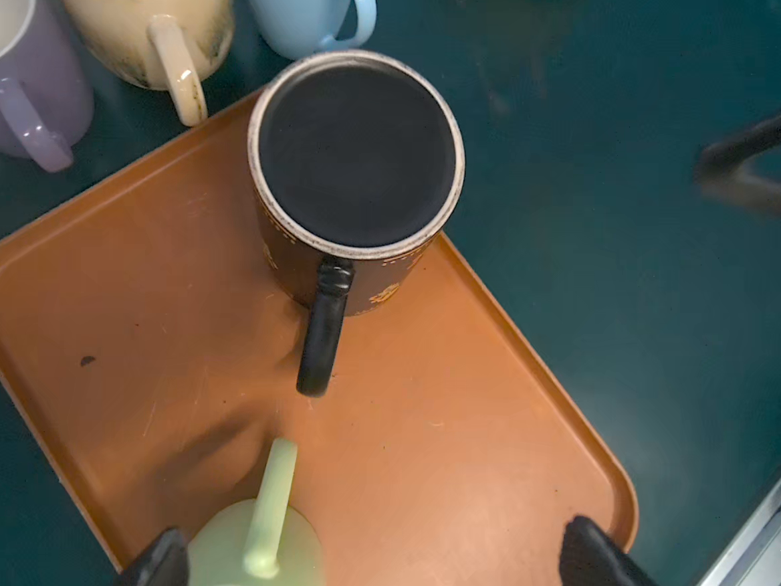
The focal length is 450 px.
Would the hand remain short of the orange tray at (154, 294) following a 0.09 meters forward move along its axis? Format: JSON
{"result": true}

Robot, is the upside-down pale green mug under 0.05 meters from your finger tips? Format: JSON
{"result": false}

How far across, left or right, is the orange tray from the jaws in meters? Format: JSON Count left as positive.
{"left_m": 0.138}

